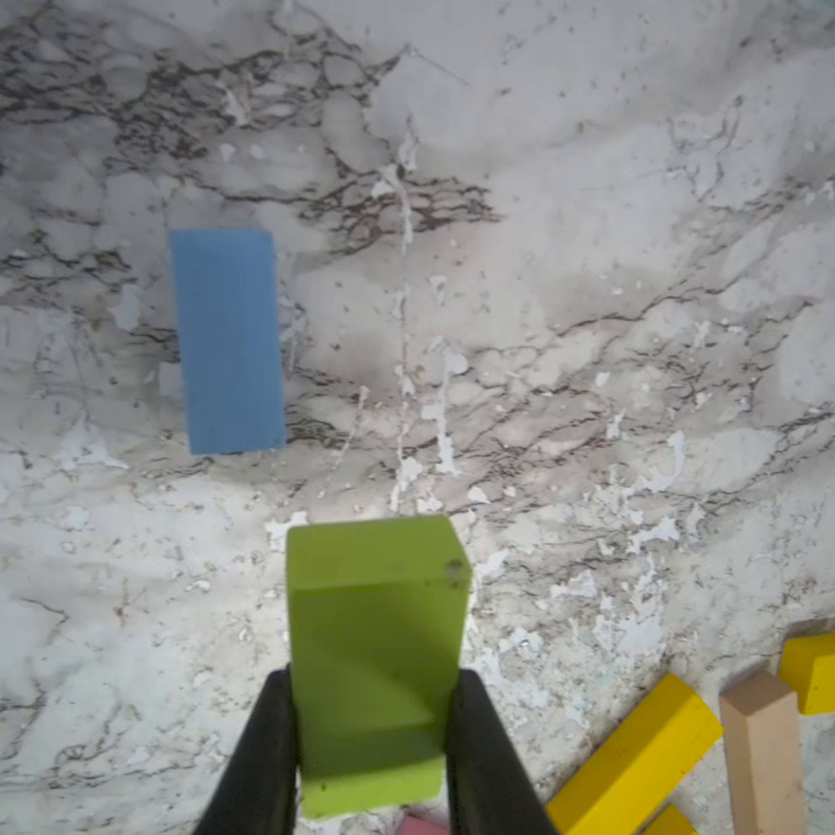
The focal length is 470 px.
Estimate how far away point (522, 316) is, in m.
0.17
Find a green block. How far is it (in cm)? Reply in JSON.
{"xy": [375, 637], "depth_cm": 7.6}
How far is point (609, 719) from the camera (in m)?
0.22
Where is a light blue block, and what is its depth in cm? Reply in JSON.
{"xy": [225, 341], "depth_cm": 13.5}
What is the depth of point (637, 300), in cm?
18.2
